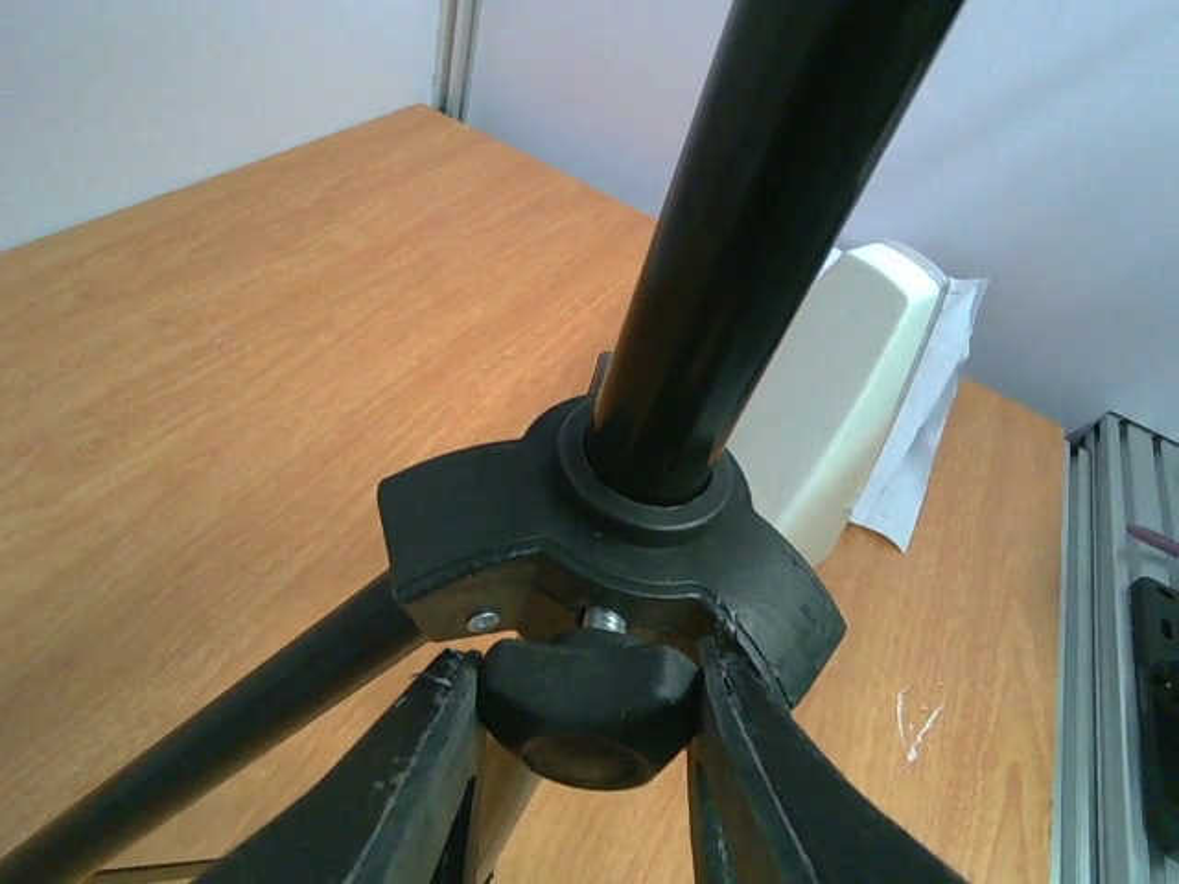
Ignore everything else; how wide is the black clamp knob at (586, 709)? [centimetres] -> 2.3 centimetres.
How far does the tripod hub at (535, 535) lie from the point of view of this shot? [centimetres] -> 9.7 centimetres.
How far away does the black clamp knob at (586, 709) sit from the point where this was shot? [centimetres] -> 8.2 centimetres.
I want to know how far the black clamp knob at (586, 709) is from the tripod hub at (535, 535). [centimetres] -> 2.4 centimetres.
